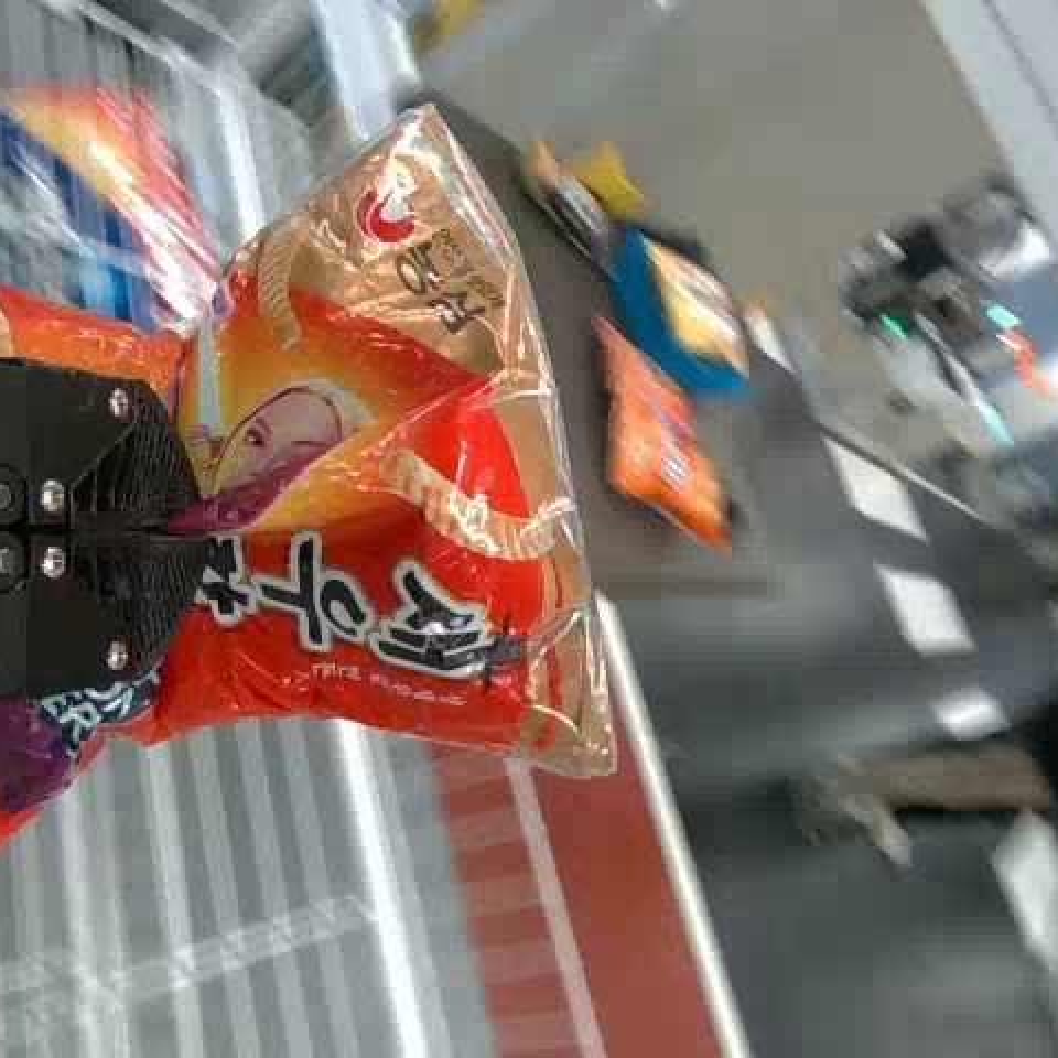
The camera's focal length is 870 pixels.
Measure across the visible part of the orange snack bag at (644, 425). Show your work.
Actual span ≈ 32.6 cm
Edges: (607, 322), (680, 525)
Span in pixels = sqrt((680 - 607)^2 + (525 - 322)^2) = 216 px
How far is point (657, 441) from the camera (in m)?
1.222
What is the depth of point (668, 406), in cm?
131.5
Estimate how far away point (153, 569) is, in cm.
15.2
